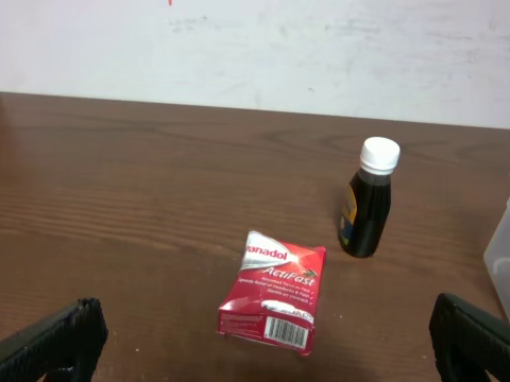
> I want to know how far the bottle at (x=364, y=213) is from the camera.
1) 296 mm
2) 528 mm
1)
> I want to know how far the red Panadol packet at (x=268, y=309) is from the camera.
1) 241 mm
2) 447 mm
1)
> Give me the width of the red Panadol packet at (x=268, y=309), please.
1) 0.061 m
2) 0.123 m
1)
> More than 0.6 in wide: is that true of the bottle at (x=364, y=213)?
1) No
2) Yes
2)
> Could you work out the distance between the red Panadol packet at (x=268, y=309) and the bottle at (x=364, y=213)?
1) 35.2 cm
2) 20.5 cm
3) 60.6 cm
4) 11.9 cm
4)
